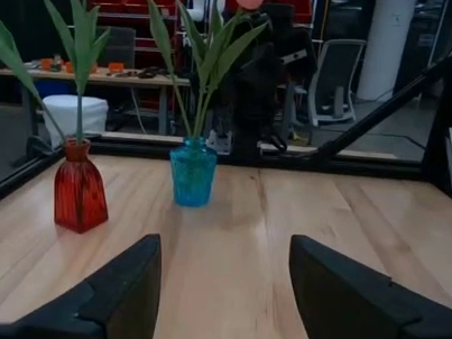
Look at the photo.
Q: I need the offset from my fingertips to the leaf at (64, 31) along my own left/right, up/down and forward/back axes.
A: 176 mm left, then 87 mm up, then 388 mm forward
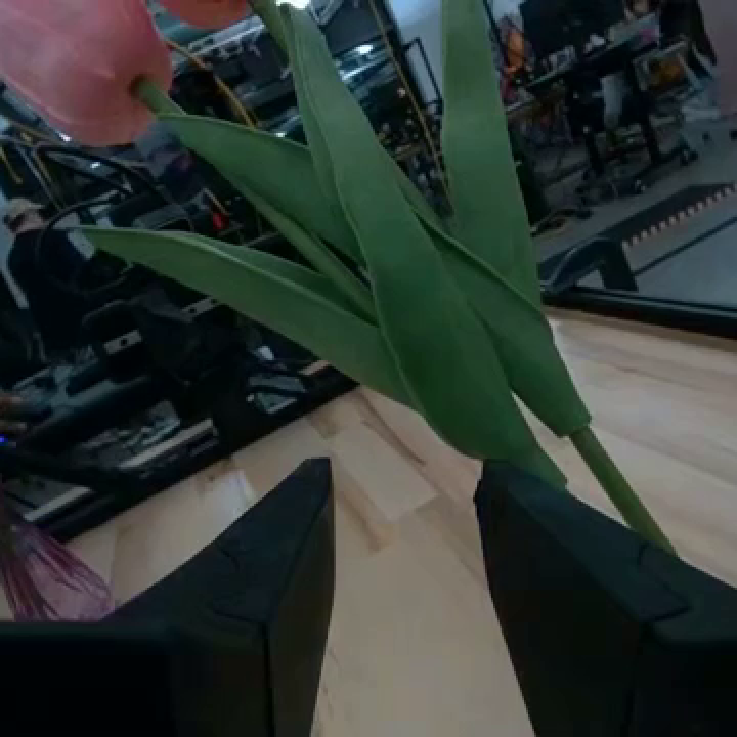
Q: I need the offset from my fingertips to the pink tulip at (68, 50) along my own left/right, up/down and forward/back axes.
A: 71 mm left, then 70 mm up, then 61 mm forward
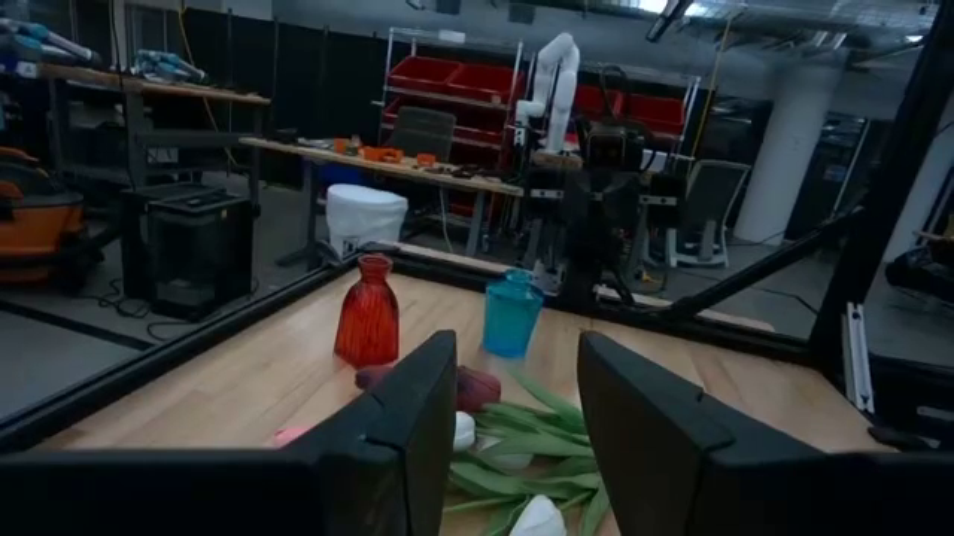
Q: I need the offset from my fingertips to the leaf at (598, 506) along my own left/right, up/down and forward/back axes.
A: 78 mm right, then 232 mm down, then 181 mm forward
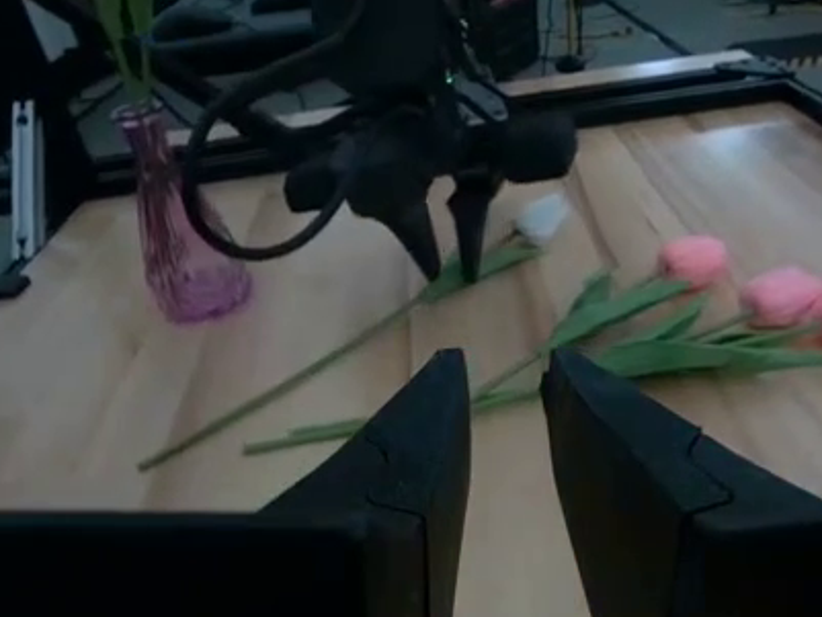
Q: I need the offset from my fingertips to the stem at (285, 386) along my own left/right, up/down and forward/back axes.
A: 107 mm left, then 150 mm down, then 245 mm forward
